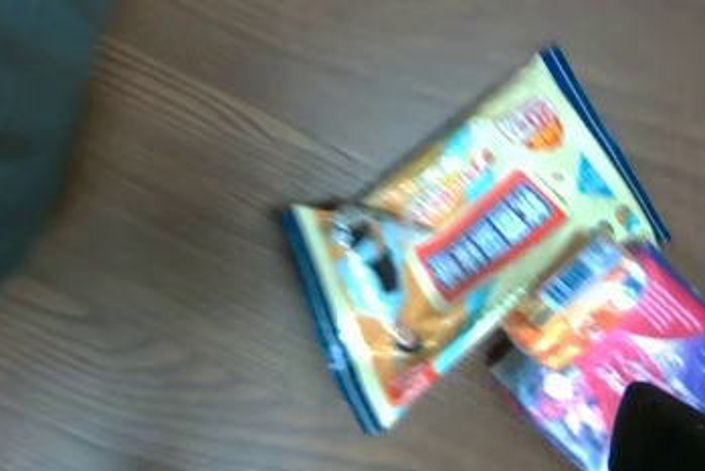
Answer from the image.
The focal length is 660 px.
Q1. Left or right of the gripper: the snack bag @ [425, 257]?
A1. Right for the snack bag @ [425, 257].

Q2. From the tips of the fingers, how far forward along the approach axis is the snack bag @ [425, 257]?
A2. That'd be 269mm.

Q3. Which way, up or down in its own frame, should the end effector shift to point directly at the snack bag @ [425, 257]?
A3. Move the gripper down.

